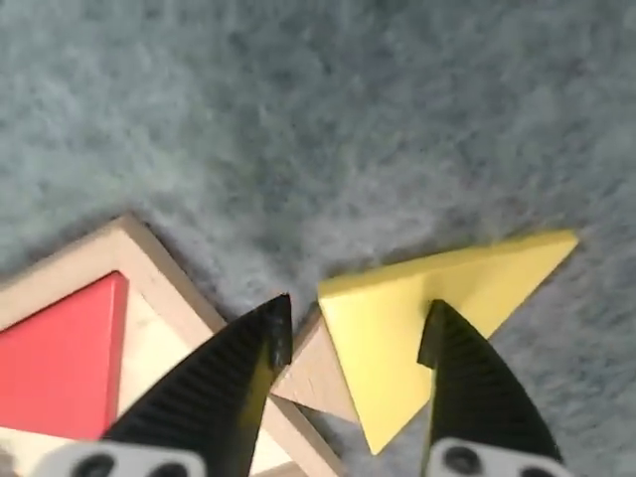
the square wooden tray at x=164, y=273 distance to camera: 11.0 cm
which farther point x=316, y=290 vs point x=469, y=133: point x=316, y=290
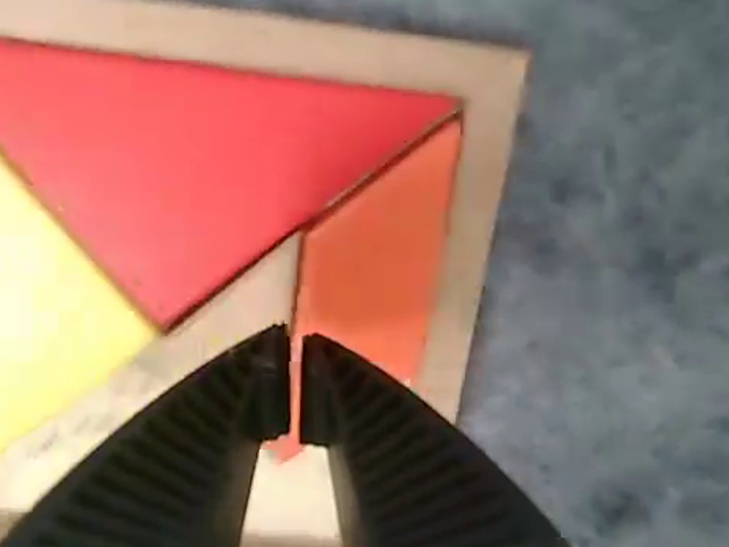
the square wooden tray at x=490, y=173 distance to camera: 13.0 cm
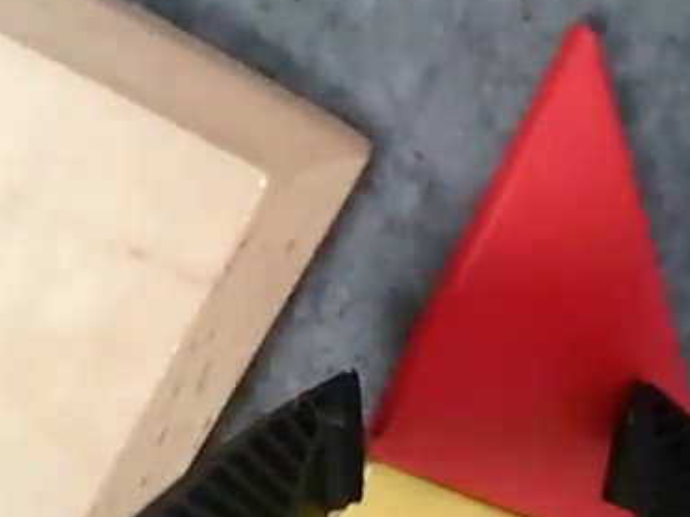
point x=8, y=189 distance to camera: 11.5 cm
